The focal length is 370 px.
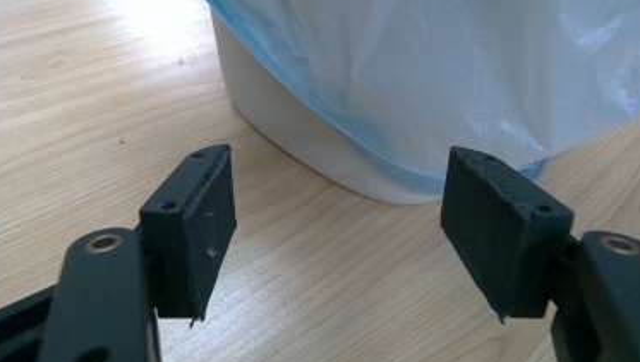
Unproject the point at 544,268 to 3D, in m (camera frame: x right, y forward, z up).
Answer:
(0.047, 0.078, -0.018)

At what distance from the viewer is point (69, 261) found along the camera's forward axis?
2.63 inches

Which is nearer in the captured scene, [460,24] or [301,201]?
[460,24]

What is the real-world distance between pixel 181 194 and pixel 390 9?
0.076 meters

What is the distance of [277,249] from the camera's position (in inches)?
7.82

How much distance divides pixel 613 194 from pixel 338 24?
23.3 cm

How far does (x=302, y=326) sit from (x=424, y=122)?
112 mm

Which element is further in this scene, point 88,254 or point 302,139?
point 302,139

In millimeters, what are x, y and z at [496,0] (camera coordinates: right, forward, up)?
(45, 94, 46)

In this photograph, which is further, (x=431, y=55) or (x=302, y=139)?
(x=302, y=139)

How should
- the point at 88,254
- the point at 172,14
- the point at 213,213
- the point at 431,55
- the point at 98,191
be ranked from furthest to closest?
1. the point at 172,14
2. the point at 98,191
3. the point at 431,55
4. the point at 213,213
5. the point at 88,254

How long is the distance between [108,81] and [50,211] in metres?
0.101

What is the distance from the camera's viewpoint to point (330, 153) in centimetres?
20.0

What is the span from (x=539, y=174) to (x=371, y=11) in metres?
0.183

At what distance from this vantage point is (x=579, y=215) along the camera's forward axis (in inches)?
9.17

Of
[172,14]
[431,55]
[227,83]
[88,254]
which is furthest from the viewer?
[172,14]

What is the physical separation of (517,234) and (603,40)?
0.054 meters

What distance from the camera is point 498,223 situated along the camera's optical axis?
84 mm

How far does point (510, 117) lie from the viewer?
11.4cm

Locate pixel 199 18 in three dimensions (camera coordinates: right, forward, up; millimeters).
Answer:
(-98, 299, 132)

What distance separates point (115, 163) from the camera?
0.711 feet

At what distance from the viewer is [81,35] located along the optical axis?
0.274 m

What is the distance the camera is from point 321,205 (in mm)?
216
